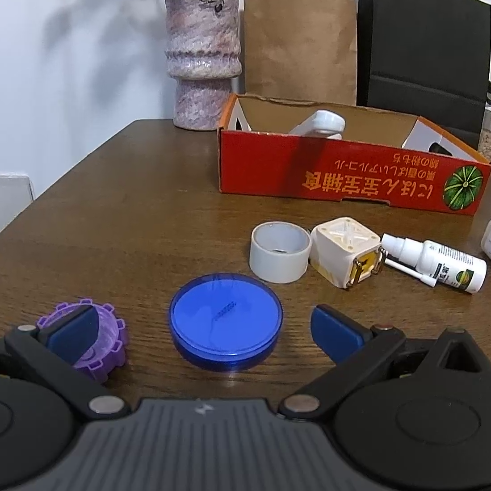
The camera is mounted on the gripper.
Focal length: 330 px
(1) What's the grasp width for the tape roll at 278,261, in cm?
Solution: 4.1 centimetres
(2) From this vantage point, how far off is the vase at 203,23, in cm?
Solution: 45.2 centimetres
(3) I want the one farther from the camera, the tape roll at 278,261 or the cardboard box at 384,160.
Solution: the cardboard box
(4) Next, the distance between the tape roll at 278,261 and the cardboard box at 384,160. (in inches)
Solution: 7.0 inches
